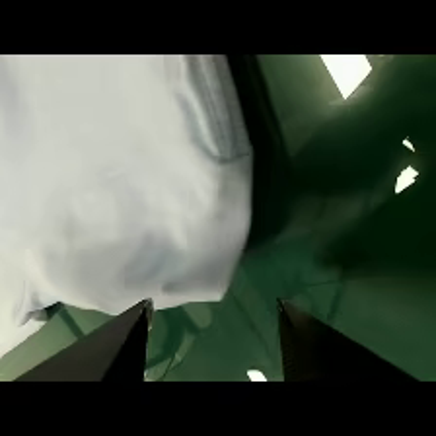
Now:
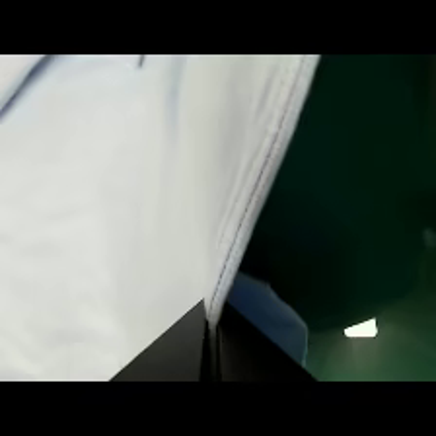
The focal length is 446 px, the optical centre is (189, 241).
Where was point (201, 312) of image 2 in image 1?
on the gripper
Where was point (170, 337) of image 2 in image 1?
on the gripper
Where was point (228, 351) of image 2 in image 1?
on the gripper
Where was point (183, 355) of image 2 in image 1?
on the gripper
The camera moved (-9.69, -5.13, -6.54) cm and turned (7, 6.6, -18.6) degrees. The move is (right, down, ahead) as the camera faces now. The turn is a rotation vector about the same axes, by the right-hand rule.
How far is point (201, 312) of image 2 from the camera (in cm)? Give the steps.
Match in image 1: it moves with the camera, so can't triangulate
Depth ≈ 15.0 cm
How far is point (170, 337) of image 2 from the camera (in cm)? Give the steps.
Match in image 1: it moves with the camera, so can't triangulate
Depth ≈ 12.8 cm
